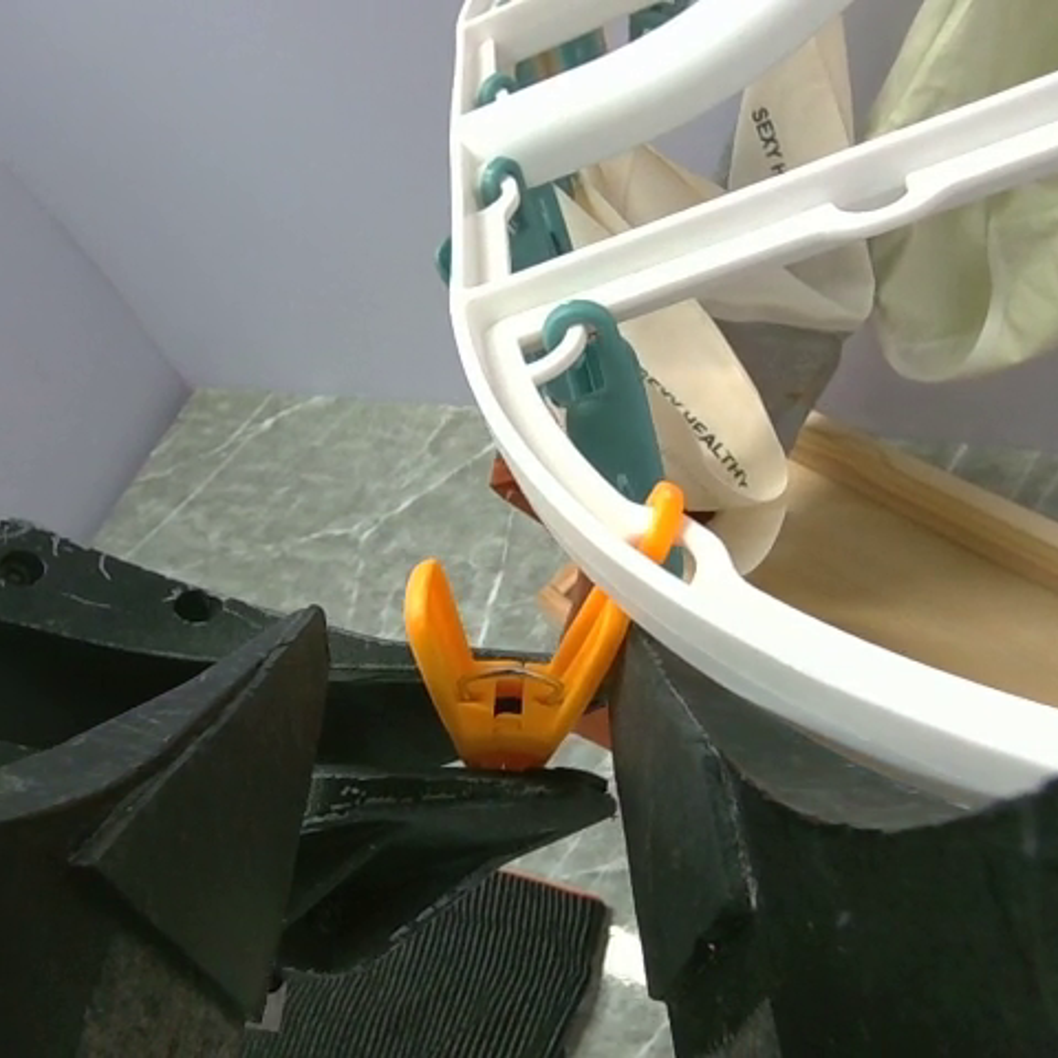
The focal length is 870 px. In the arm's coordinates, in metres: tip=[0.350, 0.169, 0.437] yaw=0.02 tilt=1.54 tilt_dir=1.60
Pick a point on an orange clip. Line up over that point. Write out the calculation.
Orange clip: pixel (508, 715)
Spot straight below the gripper: (462, 631)
Error right in the picture ~ 0.006 m
Error up in the picture ~ -0.013 m
Picture right, in the arm's axes = (cos(yaw), sin(yaw)) = (cos(0.02), sin(0.02)) = (1.000, 0.020)
Picture up, in the arm's axes = (-sin(yaw), cos(yaw)) = (-0.020, 1.000)
Move = error right * picture right + error up * picture up = 0.006 * (1.000, 0.020) + (-0.013) * (-0.020, 1.000) = (0.006, -0.013) m
Target = tip + move = (0.350, 0.169) + (0.006, -0.013) = (0.356, 0.156) m
Length of the move = sqrt(0.006**2 + (-0.013)**2) = 0.014 m
Lined up before the move (within 0.02 m)? 0.014 < 0.02, so yes
